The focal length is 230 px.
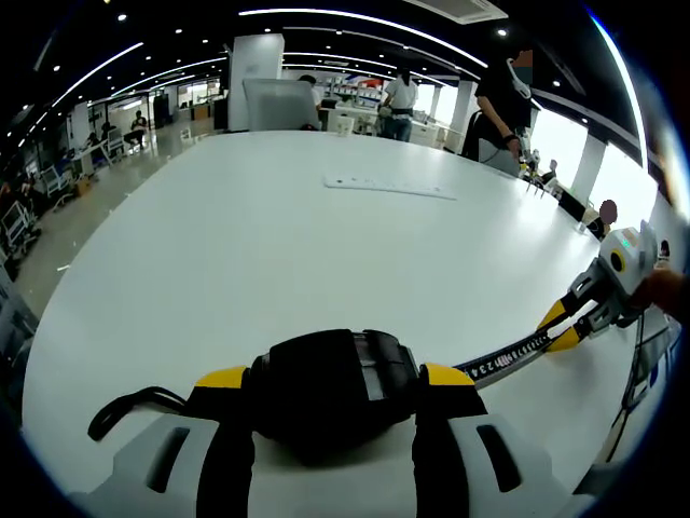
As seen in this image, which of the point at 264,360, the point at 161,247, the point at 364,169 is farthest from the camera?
the point at 364,169

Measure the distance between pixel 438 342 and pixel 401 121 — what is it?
2.899 metres

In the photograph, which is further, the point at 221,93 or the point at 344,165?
the point at 221,93

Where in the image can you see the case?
(334,385)

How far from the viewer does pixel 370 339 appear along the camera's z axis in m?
0.085

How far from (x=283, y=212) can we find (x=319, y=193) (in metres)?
0.089

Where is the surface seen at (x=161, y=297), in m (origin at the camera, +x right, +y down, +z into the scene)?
(-0.181, 0.035, 0.176)

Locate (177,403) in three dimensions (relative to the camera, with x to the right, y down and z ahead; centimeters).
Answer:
(-11.4, 9.8, 10.5)

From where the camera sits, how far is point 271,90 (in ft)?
2.719

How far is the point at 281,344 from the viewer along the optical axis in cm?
8.5

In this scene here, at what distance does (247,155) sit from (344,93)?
5782 millimetres

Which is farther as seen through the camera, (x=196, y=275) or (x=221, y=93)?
(x=221, y=93)

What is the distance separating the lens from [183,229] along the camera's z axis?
26.3cm

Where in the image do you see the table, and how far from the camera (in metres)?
(431, 248), 0.295 metres

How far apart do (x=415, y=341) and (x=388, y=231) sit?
0.170 meters

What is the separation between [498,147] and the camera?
95.7 cm

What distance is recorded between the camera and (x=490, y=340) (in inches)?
7.43

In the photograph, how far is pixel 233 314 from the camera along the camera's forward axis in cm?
18.0

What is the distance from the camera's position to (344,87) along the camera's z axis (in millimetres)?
4634
